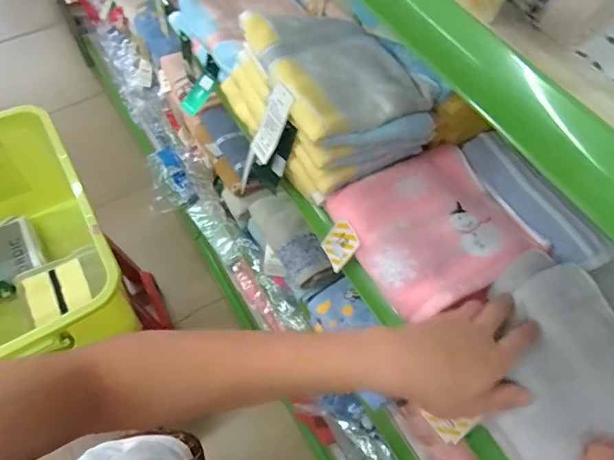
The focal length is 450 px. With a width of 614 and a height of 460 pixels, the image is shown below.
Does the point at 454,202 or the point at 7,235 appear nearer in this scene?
the point at 454,202

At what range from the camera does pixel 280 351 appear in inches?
13.41

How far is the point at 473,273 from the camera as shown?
0.474m

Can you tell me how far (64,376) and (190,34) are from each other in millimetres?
560

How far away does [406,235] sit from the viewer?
49.4cm

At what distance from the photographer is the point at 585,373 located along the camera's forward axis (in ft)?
1.358

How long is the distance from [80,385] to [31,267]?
996 mm

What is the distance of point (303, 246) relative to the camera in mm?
793

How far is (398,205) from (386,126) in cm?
8.9

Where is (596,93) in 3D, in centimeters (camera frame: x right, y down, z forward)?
(12.3, -5.8, 19.2)

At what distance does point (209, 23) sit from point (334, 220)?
0.379 meters

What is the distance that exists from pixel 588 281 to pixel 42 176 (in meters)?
1.274

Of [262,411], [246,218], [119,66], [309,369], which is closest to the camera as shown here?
[309,369]

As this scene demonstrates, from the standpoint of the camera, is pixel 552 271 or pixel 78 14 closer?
pixel 552 271

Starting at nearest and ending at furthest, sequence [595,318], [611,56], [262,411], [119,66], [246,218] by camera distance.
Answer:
[611,56] → [595,318] → [246,218] → [262,411] → [119,66]

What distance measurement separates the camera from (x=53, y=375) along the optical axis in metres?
0.297

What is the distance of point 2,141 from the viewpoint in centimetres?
109.4

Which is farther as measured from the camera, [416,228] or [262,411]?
[262,411]

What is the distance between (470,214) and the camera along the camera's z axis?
1.699 feet

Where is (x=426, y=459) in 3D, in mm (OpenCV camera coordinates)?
(184, 353, 694)

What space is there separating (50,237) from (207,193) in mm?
502

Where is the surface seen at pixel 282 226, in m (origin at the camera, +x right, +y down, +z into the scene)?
(-0.045, -0.006, 0.818)

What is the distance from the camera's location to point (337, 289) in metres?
0.770
